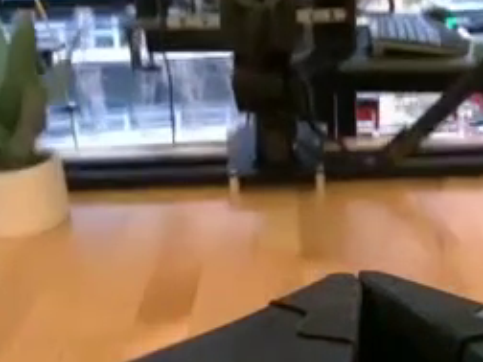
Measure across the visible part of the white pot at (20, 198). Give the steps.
Physical size ≈ 6.8 cm
Edge pixels: (16, 171), (25, 233)
Size in the image = √((25 - 16)² + (233 - 171)²) = 63 px
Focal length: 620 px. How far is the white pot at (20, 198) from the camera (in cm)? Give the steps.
Depth = focal length × physical size / size in the image = 620 × 6.8 / 63 = 66.9 cm
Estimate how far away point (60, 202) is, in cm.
68.8
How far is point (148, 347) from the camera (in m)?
0.472
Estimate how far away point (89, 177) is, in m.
0.783
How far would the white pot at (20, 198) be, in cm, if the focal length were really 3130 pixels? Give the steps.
Depth = focal length × physical size / size in the image = 3130 × 6.8 / 63 = 337.8 cm
